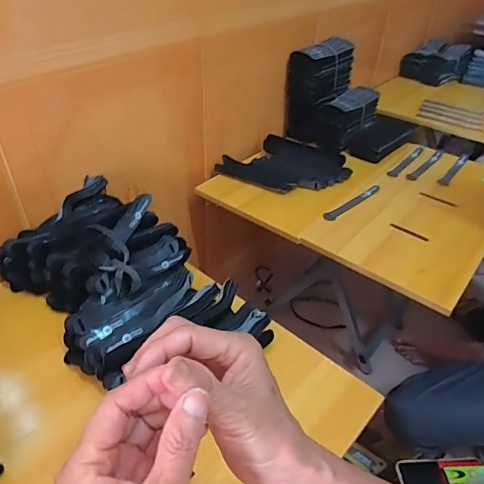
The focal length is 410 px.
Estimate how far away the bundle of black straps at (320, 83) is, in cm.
113.9
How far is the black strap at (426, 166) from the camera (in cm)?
106.1
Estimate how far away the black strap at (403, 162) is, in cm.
107.6
